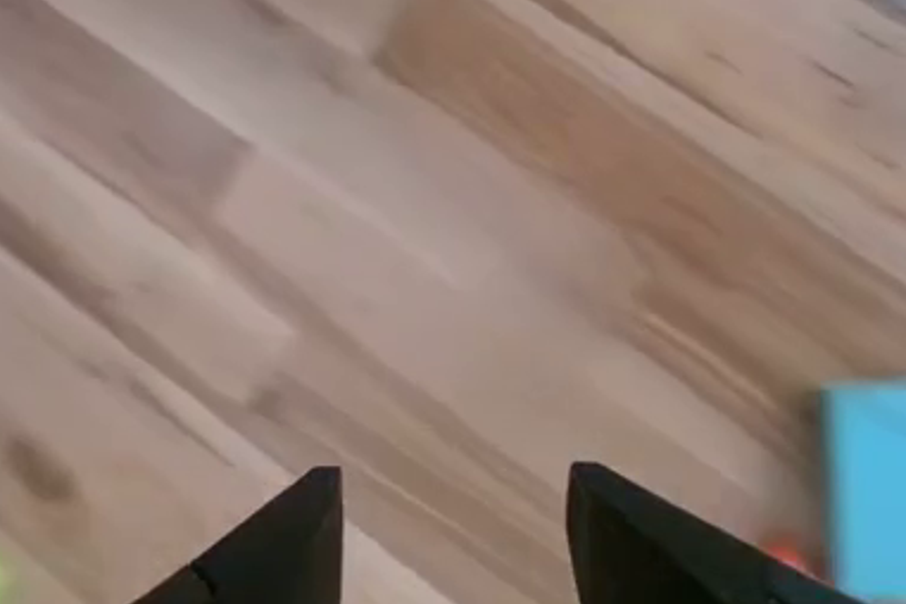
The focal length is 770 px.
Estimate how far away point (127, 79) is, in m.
0.284
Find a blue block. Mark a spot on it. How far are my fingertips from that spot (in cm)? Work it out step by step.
Where the fingertips would meet: pixel (467, 494), depth ≈ 10.9 cm
Blue block: pixel (888, 419), depth ≈ 21.5 cm
Forward = object depth - fingertip depth = 21.5 - 10.9 = 10.6 cm
Right of the fingertips ≈ 12.9 cm
Down from the fingertips ≈ -0.3 cm
Total distance = √(forward² + right² + down²) = √(10.6² + 12.9² + (-0.3)²) = 16.7 cm
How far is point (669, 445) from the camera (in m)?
0.243
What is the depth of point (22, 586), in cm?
30.8
